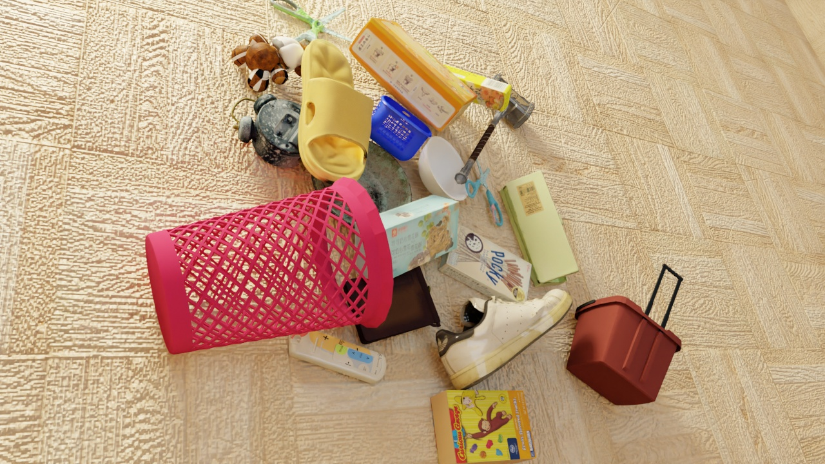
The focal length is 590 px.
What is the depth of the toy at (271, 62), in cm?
88.1
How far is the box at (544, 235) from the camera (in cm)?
99.8
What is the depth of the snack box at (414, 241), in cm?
81.7
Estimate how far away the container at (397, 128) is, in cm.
90.6
